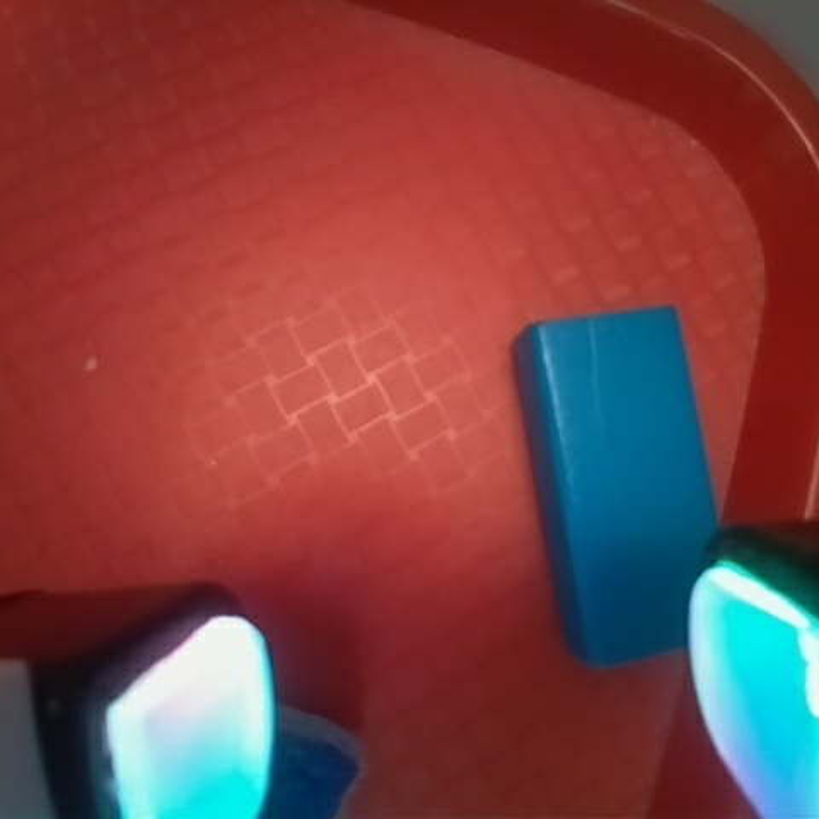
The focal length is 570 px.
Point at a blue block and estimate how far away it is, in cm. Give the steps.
Position in the image: (616, 478)
Opposite edges: (595, 316), (655, 654)
Span in the image = sqrt((655 - 595)^2 + (654 - 316)^2) = 343 px
True span: about 6.0 cm
Depth = focal length * true span / span in the image = 570 * 6.0 / 343 = 10.0 cm
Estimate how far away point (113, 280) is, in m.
0.101
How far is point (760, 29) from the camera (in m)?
0.112
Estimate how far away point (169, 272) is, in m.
0.103
